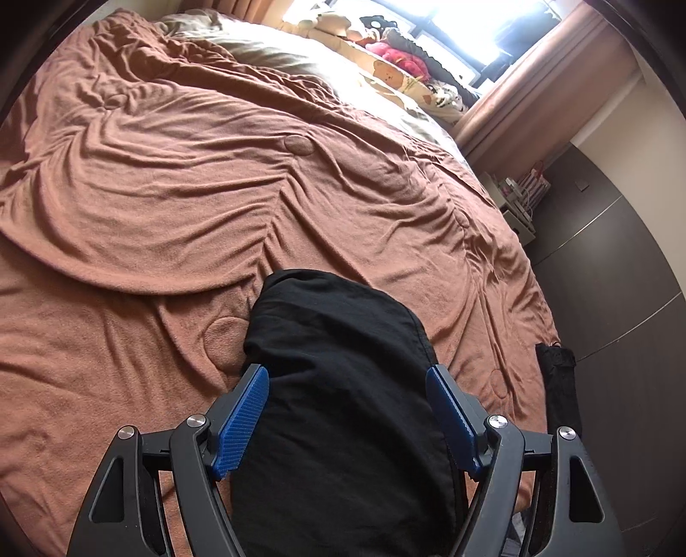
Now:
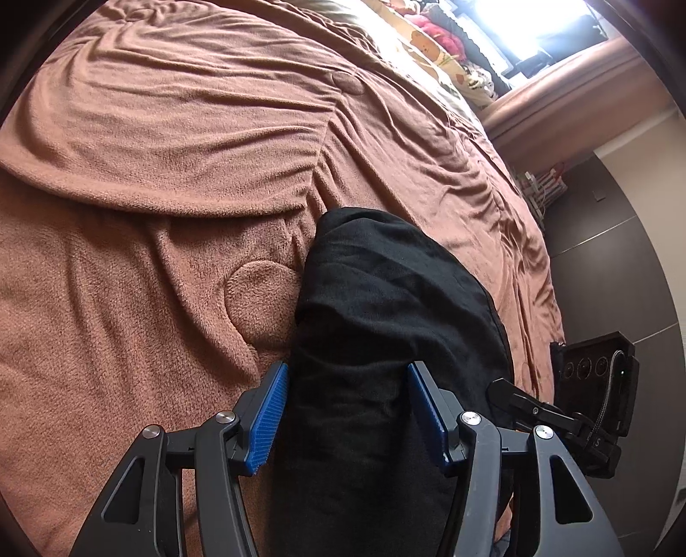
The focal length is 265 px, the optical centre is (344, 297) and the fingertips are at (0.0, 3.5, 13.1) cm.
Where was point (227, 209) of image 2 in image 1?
[199, 287]
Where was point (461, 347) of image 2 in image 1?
[368, 367]
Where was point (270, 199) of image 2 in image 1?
[228, 273]
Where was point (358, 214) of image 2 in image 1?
[286, 276]
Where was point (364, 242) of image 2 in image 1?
[283, 298]
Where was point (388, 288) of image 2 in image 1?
[297, 327]
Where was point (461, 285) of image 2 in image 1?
[384, 316]
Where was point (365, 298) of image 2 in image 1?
[276, 336]
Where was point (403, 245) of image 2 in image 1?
[321, 294]
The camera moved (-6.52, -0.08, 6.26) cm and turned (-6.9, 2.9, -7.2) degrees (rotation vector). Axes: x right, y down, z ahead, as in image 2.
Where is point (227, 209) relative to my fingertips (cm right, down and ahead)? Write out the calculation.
Same point in image 1: (199, 287)
Lens distortion: too large to triangulate
Depth by eye ≈ 12.6 cm
Right of the camera ≈ -6.2 cm
Down from the camera ≈ -4.7 cm
From the fingertips = (right, down, depth) − fingertips = (-6.2, -4.7, 12.6) − (0.0, 3.5, 13.1) = (-6.2, -8.2, -0.5) cm
Between the fingers? no
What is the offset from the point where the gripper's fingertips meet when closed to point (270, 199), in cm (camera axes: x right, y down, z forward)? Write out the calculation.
Same point in image 1: (228, 273)
Lens distortion: too large to triangulate
Depth by eye ≈ 15.0 cm
Right of the camera ≈ -4.6 cm
Down from the camera ≈ -6.0 cm
From the fingertips = (right, down, depth) − fingertips = (-4.6, -6.0, 15.0) − (0.0, 3.5, 13.1) = (-4.6, -9.5, 1.9) cm
Between the fingers? no
